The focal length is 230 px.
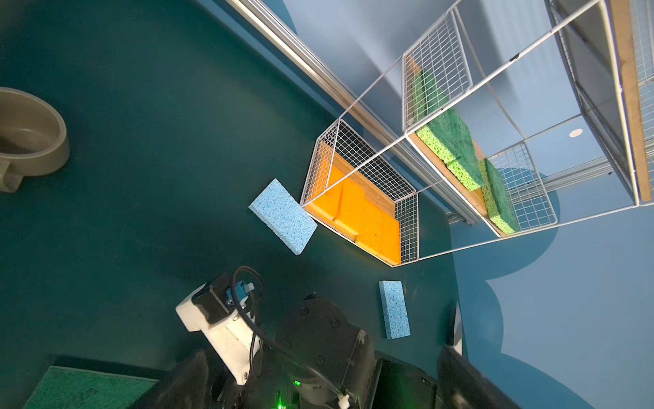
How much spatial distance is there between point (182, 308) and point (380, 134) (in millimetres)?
559

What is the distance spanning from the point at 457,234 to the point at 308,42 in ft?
2.557

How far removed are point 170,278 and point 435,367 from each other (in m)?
0.633

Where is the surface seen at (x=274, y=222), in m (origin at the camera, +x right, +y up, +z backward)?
(-0.082, -0.008, -0.382)

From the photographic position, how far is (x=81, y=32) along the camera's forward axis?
0.979 ft

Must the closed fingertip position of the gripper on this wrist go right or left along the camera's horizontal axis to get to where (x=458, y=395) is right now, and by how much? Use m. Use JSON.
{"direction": "right", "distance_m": 0.046}

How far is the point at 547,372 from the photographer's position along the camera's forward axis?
23.98 inches

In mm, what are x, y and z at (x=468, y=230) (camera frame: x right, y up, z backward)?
(539, -46, -851)

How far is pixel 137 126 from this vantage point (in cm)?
31.0

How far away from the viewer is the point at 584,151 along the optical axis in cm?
63.9

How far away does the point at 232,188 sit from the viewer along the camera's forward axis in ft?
1.208

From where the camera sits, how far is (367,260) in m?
0.531

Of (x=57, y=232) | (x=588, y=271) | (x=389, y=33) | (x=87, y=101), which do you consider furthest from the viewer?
(x=588, y=271)

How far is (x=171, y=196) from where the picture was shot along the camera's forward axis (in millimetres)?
311

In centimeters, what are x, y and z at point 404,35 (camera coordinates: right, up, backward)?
(16.6, 34.9, -47.0)

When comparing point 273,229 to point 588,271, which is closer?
point 273,229

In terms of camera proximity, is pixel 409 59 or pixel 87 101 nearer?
pixel 87 101

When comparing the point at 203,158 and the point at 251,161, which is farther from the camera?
the point at 251,161

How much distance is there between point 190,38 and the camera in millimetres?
393

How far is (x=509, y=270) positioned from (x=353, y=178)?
1.987ft

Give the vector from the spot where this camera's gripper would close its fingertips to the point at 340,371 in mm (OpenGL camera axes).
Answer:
(11, -48, -62)

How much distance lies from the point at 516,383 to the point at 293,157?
32.79 inches

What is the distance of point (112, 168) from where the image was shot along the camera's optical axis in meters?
0.281

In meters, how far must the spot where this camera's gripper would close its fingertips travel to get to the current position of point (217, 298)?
0.139

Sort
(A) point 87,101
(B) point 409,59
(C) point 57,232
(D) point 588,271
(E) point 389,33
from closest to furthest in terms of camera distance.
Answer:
(C) point 57,232, (A) point 87,101, (B) point 409,59, (E) point 389,33, (D) point 588,271

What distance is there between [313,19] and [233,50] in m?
0.170

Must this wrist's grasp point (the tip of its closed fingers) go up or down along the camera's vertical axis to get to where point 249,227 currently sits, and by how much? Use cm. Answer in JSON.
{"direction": "up", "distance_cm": 3.5}
